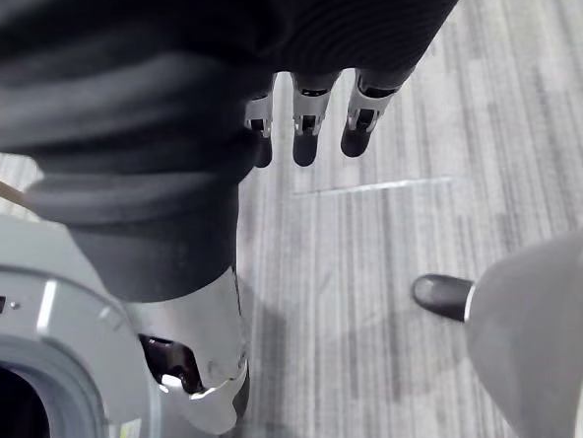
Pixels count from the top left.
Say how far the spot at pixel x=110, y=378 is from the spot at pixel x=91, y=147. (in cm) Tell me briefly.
Roughly 41.6 centimeters in a straight line.
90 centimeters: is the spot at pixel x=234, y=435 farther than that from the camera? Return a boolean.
false
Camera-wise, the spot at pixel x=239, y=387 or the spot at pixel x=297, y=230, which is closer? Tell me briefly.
Looks like the spot at pixel x=239, y=387.
